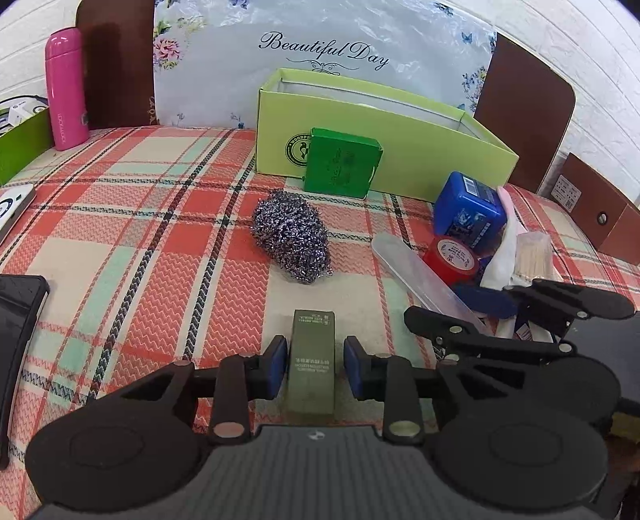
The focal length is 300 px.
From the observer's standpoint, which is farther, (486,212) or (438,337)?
(486,212)

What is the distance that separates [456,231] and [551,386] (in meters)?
0.192

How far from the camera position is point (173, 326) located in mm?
161

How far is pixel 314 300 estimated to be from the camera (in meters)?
0.193

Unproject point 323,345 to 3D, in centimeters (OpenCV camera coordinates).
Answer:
(0.3, 3.5, 13.8)

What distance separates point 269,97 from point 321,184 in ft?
0.313

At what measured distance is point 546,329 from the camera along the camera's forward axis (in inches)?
5.72

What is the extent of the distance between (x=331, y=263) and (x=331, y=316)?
0.244ft

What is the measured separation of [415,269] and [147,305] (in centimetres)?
19.2

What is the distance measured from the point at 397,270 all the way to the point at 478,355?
0.106 m

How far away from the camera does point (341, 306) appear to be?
193 mm

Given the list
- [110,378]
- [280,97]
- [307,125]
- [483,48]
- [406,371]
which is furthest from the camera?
[483,48]

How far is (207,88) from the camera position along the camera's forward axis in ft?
1.124

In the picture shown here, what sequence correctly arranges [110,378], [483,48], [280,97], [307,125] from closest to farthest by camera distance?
[110,378], [280,97], [307,125], [483,48]

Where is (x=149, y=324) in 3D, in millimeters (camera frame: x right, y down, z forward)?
(-100, 32, 158)

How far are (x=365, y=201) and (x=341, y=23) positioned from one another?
0.828 ft

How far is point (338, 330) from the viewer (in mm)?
180

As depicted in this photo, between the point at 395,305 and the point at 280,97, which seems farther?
the point at 280,97

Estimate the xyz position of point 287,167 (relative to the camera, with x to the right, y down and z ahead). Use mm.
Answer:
(-28, -102, 280)

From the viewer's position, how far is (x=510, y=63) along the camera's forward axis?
0.296 meters

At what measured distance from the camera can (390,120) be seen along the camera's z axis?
0.785ft

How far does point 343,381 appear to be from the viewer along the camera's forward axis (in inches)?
5.87
